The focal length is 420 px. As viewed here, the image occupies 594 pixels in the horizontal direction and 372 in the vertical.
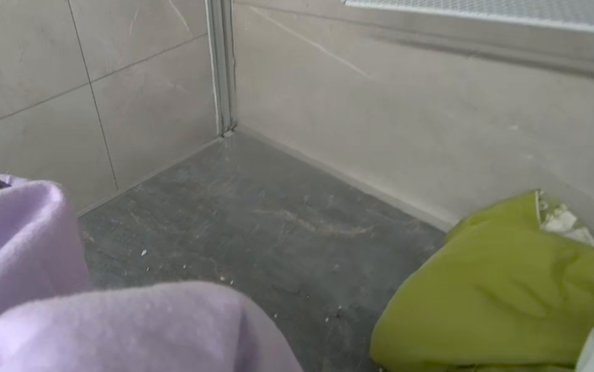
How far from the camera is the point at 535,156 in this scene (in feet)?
1.85

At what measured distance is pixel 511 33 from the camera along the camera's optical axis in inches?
20.83

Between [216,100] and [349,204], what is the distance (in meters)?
0.37

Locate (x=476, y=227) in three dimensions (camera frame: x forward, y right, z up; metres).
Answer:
(0.542, 0.184, -0.042)

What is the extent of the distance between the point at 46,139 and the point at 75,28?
182 millimetres

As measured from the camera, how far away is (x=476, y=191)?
2.046 feet

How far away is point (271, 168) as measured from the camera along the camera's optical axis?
753mm

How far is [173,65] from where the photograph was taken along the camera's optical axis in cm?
76.8

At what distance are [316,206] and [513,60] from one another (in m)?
0.28

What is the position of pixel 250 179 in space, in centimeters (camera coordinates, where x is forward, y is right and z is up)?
(72.7, -8.6, 1.1)

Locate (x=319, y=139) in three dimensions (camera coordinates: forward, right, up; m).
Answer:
(0.776, 0.030, 0.076)

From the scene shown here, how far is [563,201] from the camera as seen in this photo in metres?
0.56

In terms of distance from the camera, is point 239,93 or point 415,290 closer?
point 415,290

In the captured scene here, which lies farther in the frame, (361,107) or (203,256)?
(361,107)

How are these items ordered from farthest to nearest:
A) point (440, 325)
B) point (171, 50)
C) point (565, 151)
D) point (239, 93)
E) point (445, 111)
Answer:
1. point (239, 93)
2. point (171, 50)
3. point (445, 111)
4. point (565, 151)
5. point (440, 325)

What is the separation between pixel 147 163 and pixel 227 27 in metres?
0.30

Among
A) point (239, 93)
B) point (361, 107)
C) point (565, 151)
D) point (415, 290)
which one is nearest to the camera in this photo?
point (415, 290)

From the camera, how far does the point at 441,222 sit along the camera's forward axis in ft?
2.18

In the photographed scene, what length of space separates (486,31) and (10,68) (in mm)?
630

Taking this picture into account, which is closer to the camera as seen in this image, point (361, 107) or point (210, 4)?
point (361, 107)

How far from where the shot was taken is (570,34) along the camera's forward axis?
1.642 feet

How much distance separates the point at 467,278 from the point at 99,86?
1.931 feet

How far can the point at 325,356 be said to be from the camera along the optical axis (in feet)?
1.58
